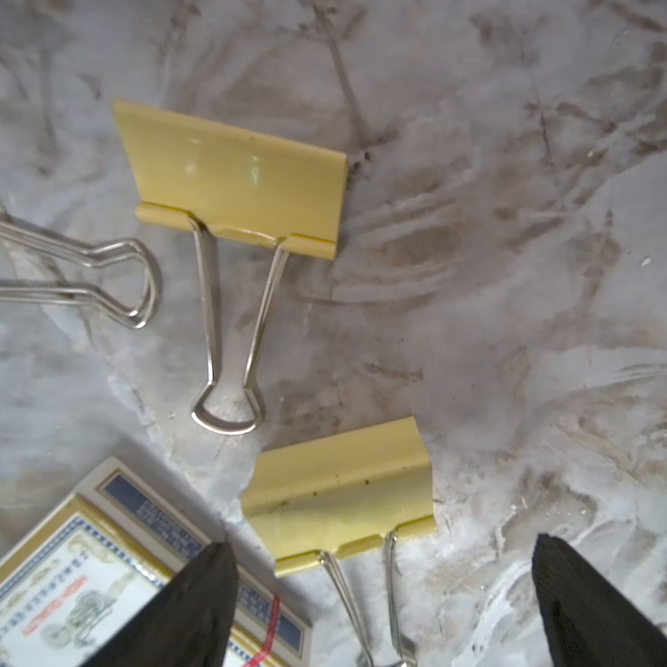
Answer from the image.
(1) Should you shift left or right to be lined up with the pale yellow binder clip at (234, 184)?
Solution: left
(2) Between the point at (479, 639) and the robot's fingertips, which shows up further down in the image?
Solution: the point at (479, 639)
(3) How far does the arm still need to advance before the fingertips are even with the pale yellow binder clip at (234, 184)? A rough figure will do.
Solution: 4 cm
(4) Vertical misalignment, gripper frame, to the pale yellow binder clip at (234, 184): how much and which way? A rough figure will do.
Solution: up by 8 cm
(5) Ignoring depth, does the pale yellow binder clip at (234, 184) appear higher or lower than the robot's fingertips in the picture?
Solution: higher
